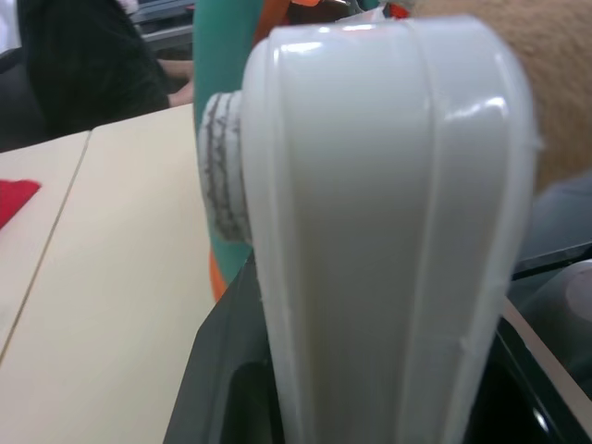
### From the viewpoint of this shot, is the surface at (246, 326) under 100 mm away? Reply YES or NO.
YES

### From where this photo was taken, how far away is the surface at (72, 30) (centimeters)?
roughly 79.8 cm

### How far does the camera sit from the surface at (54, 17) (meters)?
roughly 0.778 m

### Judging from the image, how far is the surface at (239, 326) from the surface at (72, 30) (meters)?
roughly 0.987 m

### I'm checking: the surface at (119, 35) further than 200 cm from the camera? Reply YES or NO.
NO

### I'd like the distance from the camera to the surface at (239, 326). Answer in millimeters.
roughly 63 mm

